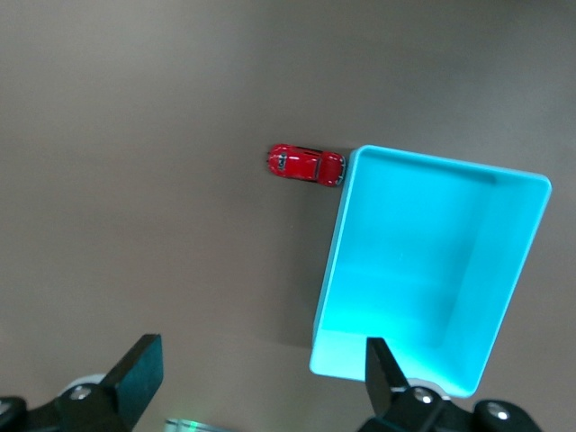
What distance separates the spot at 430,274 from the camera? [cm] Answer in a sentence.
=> Looking through the camera, the spot at 430,274 is about 49.8 centimetres away.
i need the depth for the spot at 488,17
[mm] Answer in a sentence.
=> The camera is separated from the spot at 488,17 by 403 millimetres.
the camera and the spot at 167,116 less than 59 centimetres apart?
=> Yes
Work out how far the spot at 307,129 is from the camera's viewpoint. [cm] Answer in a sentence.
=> In camera coordinates, the spot at 307,129 has a depth of 43.6 centimetres.
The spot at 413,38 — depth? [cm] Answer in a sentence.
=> The spot at 413,38 appears at a camera distance of 40.8 centimetres.
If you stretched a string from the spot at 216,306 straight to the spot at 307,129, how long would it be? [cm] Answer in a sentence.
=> As the crow flies, the spot at 216,306 to the spot at 307,129 is 28.1 centimetres.
